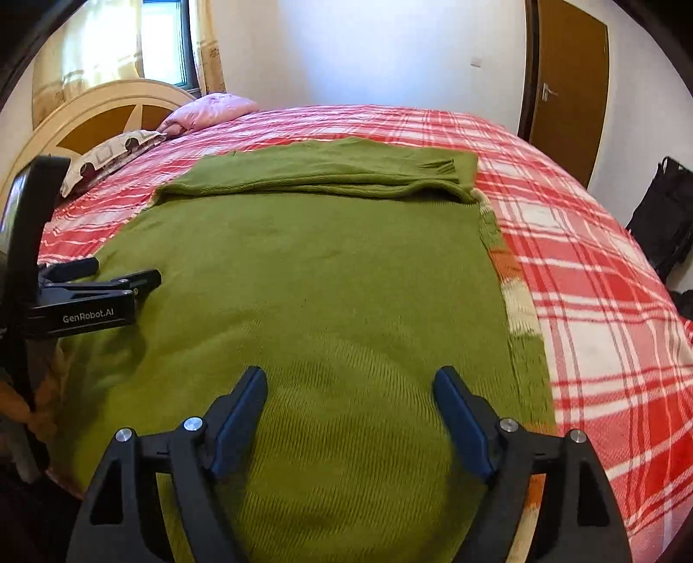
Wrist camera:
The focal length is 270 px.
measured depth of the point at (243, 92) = 181.0cm
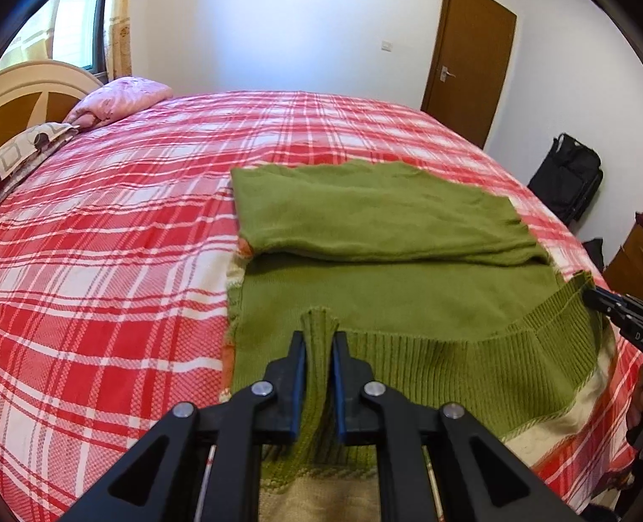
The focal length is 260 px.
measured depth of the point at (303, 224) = 22.3cm
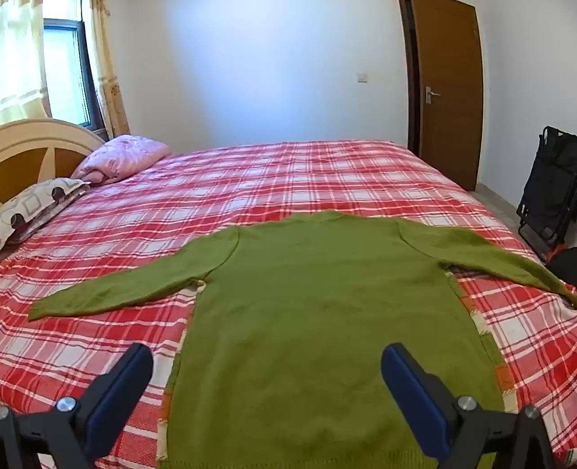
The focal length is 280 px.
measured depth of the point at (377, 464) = 18.1cm
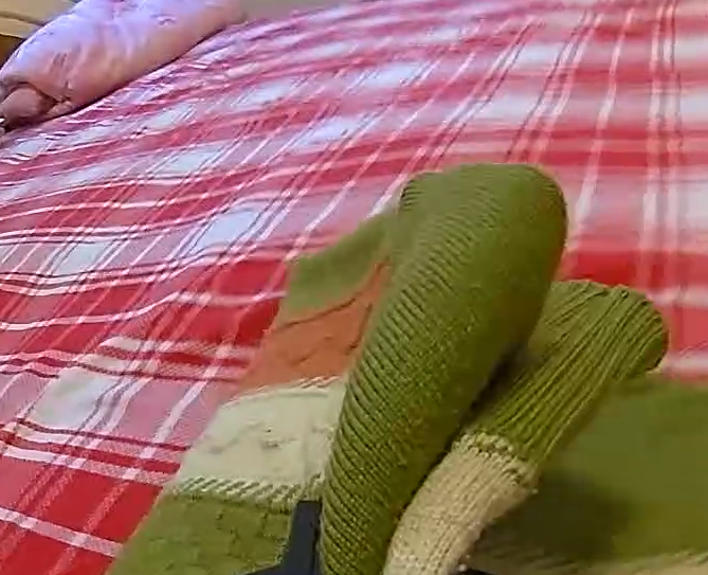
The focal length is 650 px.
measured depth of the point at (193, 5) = 139.3cm
